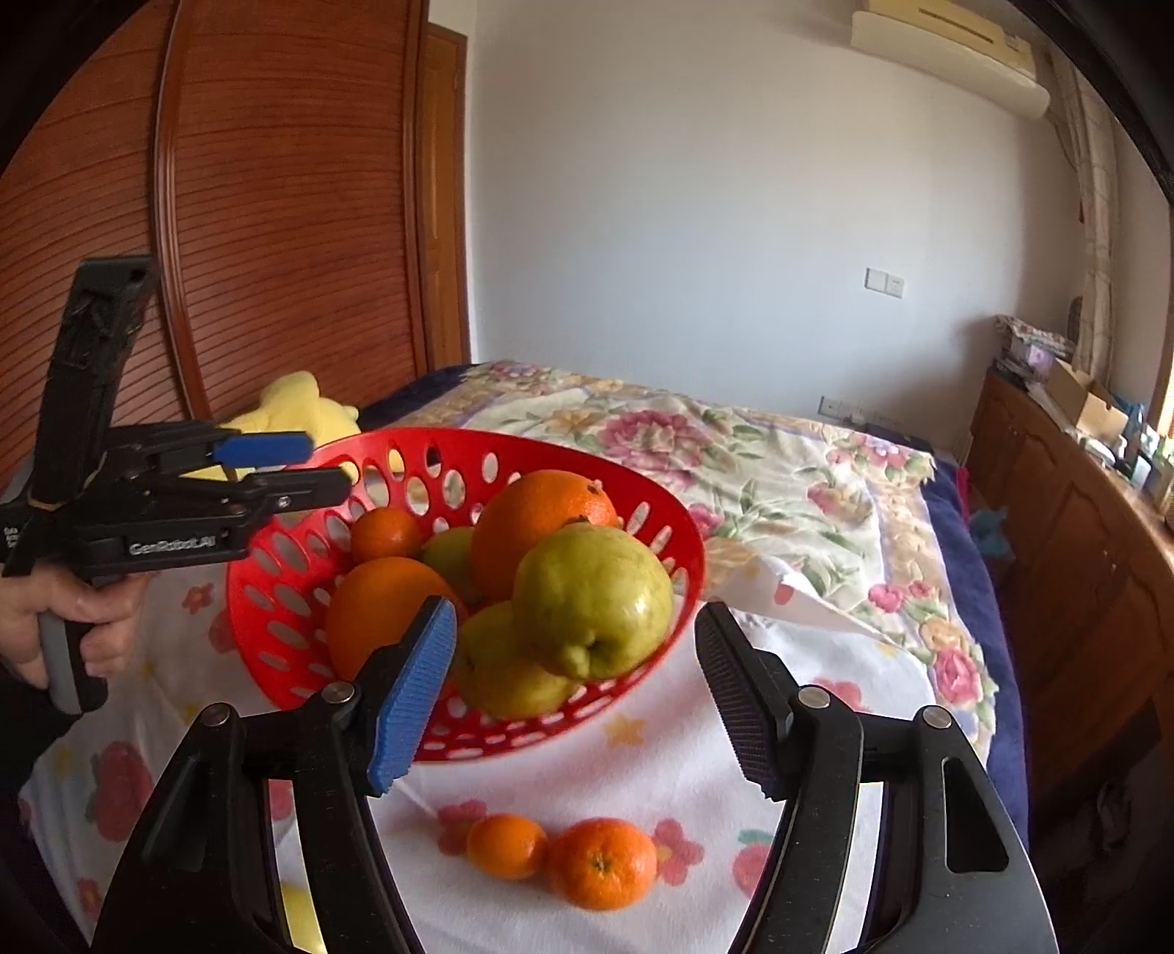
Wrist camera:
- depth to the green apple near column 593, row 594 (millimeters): 139
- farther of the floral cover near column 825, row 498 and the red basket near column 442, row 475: floral cover
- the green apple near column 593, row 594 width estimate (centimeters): 5.3
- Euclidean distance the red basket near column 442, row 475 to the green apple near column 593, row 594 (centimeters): 20.2
